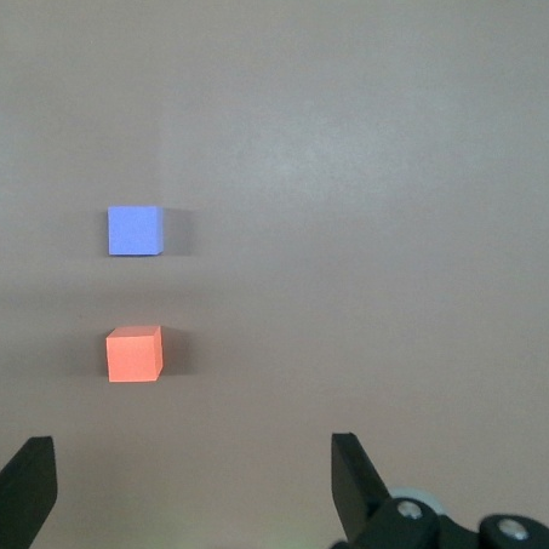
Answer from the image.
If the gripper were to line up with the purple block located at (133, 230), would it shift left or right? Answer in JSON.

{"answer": "left"}

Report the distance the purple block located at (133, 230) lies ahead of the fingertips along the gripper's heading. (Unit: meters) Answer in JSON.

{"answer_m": 0.431}

